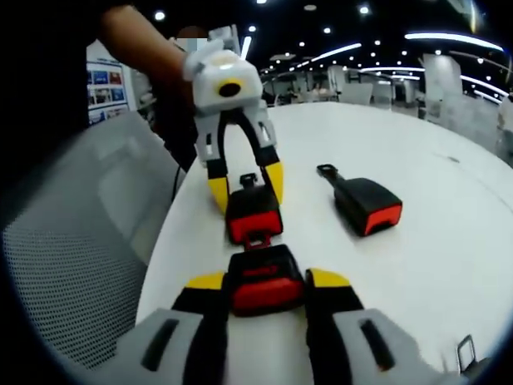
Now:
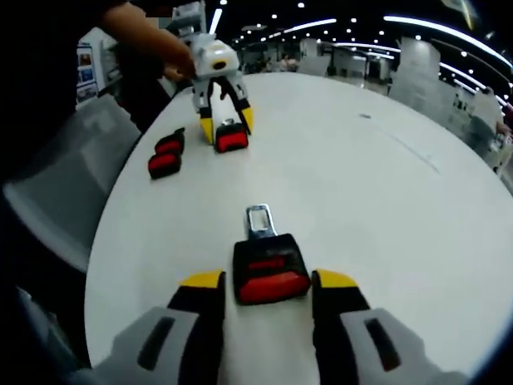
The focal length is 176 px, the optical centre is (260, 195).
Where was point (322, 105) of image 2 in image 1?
[405, 144]
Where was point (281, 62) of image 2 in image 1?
[313, 92]
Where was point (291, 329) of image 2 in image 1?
moved
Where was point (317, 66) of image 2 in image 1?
[359, 94]
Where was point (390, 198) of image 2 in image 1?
out of view
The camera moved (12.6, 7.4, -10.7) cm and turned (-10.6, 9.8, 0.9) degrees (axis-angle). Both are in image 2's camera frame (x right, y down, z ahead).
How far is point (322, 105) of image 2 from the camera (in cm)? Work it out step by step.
In image 1: (405, 144)
Lens distortion: too large to triangulate
Depth ≈ 45.6 cm
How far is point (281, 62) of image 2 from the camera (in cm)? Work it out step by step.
In image 1: (313, 92)
Lens distortion: too large to triangulate
Depth ≈ 362.8 cm
